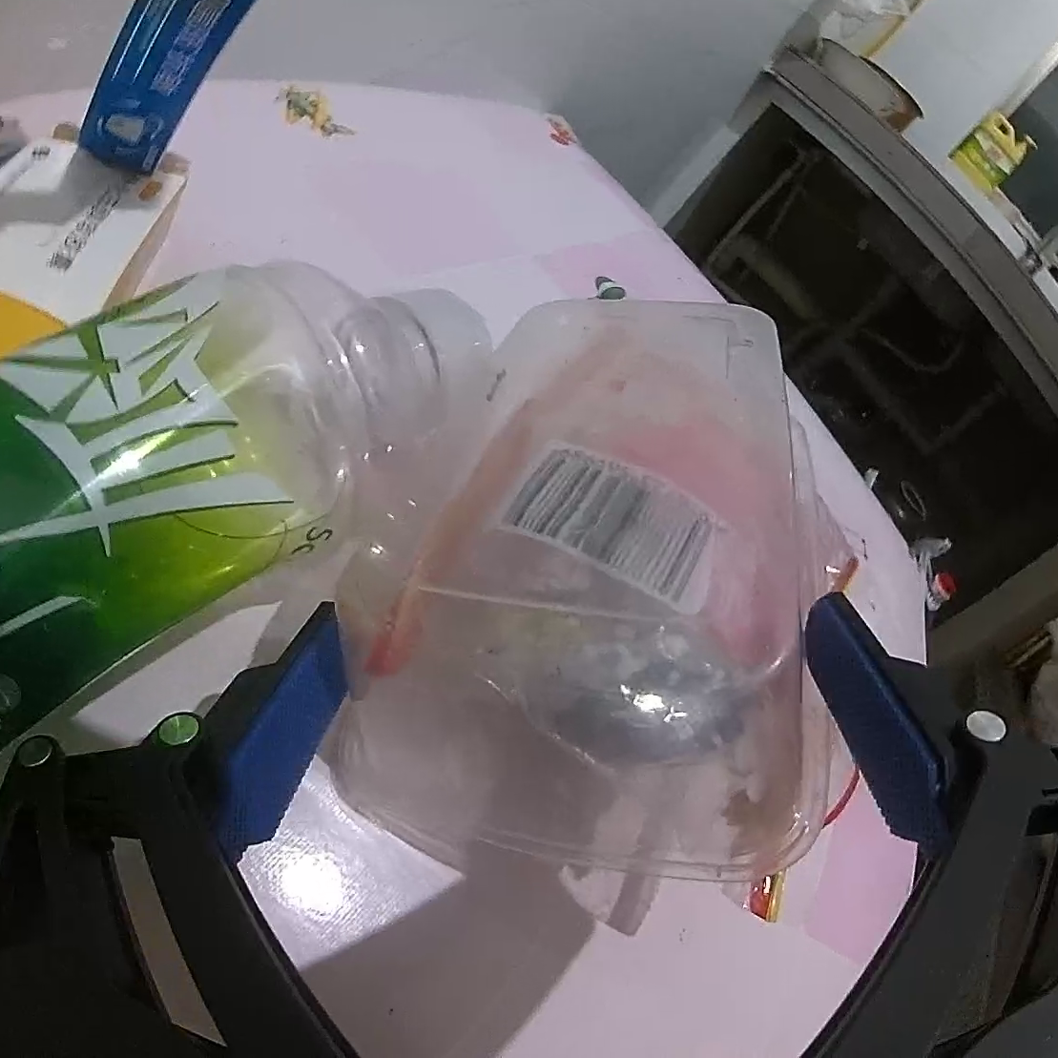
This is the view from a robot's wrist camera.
The direct distance between the green-labelled bottle at x=93, y=487 and the barcode sticker at x=629, y=522 works out to ten centimetres.
End to end, the barcode sticker spans about four centimetres.
The estimated depth of the green-labelled bottle from the camera is seven centimetres.
